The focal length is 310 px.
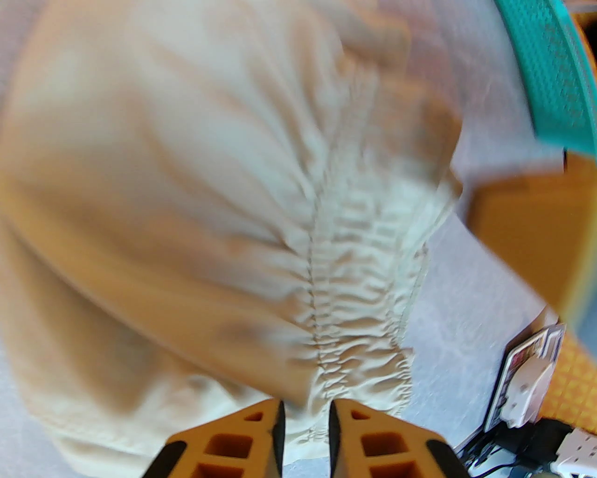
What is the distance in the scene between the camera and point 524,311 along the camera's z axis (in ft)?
1.078

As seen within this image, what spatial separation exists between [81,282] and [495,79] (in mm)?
406

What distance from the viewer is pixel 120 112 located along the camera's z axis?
0.392 ft

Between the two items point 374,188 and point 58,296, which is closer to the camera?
point 58,296

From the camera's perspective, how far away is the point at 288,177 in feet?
0.543

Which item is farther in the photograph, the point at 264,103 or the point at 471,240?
the point at 471,240

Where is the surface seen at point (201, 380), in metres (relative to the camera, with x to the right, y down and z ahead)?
(-0.052, 0.070, 0.150)

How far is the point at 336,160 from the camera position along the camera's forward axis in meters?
0.176

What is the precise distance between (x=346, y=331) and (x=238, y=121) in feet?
0.453

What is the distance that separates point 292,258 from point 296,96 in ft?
0.299

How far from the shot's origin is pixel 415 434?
0.062m

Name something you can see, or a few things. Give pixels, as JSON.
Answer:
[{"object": "teal mesh basket", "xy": [546, 70]}]

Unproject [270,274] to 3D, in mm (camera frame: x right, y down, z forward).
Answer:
(-15, 14, 168)

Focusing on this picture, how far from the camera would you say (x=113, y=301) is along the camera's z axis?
4.97 inches

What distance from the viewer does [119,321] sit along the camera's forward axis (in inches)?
5.21

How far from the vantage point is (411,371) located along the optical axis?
230mm

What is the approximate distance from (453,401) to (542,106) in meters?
0.392

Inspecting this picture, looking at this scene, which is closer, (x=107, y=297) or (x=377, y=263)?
(x=107, y=297)
